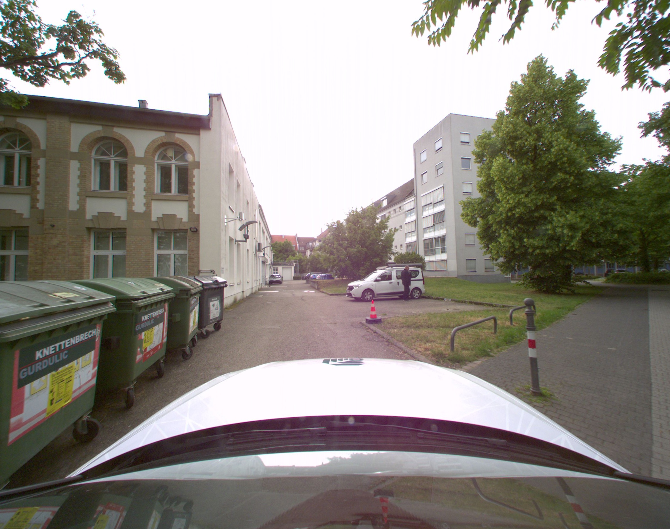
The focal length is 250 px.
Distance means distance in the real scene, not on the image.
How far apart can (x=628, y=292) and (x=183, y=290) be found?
21.9m

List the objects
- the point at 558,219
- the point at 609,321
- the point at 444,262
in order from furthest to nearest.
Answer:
the point at 444,262 > the point at 558,219 > the point at 609,321

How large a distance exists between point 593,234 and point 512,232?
127 inches

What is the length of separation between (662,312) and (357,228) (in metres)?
19.9

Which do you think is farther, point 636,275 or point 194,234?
point 636,275

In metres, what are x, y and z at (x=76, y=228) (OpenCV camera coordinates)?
(-9.63, -1.22, 9.16)

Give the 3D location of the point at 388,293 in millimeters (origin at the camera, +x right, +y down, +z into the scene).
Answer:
(2536, 1581, 13148)

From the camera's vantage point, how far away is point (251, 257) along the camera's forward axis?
19.4 m

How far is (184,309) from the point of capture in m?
4.30

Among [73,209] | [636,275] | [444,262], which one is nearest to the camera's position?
[73,209]

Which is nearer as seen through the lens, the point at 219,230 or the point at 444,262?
the point at 219,230

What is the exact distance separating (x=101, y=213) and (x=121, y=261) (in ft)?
6.27

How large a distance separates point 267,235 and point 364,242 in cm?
2261

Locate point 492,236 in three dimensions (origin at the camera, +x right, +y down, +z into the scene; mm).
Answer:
(9684, -1660, 15934)

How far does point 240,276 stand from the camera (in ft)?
48.3

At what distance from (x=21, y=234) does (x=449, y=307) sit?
1642cm

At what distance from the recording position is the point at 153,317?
3.26m

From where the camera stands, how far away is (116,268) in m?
10.0

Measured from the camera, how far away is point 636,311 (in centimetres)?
799

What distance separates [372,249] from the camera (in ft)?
79.2

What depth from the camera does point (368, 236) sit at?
24.0 metres

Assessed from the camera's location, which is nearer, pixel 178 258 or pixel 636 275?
pixel 178 258

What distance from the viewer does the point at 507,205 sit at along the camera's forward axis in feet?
44.4
